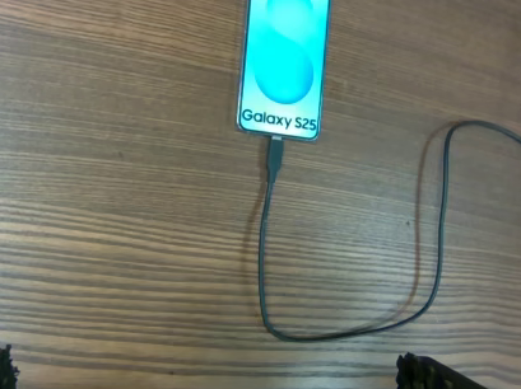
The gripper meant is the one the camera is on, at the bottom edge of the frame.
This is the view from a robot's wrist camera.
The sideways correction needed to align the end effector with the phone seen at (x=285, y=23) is 5.6 centimeters to the right.
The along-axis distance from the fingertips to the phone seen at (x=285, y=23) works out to 29.3 centimeters.
